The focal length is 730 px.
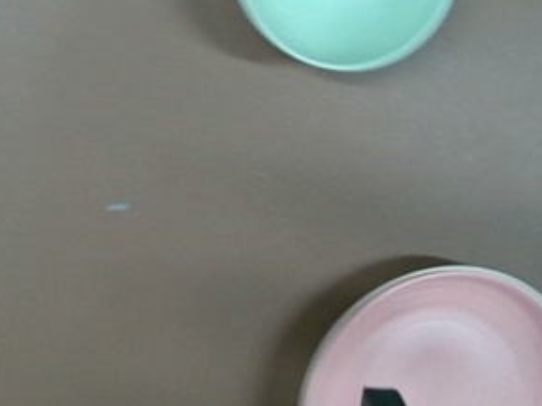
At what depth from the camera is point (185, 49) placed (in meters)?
0.459

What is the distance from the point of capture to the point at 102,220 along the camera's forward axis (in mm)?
467

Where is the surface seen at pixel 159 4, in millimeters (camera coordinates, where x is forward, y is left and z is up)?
(451, 71, 126)

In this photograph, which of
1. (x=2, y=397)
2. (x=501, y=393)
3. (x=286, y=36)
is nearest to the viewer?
(x=286, y=36)

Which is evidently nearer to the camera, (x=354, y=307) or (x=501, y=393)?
(x=354, y=307)

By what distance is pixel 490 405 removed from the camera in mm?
533

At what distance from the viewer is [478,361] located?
0.526 m

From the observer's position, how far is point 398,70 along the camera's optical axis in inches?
19.31

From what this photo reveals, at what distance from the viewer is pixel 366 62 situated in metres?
0.443

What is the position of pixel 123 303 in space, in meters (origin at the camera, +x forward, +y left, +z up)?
(0.478, 0.098, -0.066)

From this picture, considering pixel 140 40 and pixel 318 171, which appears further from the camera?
pixel 318 171

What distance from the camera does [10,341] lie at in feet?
1.533

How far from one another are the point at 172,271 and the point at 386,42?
7.89 inches

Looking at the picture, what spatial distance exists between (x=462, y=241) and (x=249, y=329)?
0.158 m

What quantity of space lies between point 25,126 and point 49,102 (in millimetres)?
22

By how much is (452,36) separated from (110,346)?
0.307m

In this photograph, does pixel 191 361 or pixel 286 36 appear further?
pixel 191 361

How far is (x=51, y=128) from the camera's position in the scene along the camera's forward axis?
0.450 meters

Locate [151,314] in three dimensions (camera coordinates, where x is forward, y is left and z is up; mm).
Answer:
(484, 80, -74)

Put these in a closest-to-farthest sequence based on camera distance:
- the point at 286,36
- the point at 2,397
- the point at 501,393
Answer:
1. the point at 286,36
2. the point at 2,397
3. the point at 501,393

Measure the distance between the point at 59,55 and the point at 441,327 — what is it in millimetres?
312

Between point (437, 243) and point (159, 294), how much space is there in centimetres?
19.3

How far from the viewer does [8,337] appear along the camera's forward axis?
0.467 metres
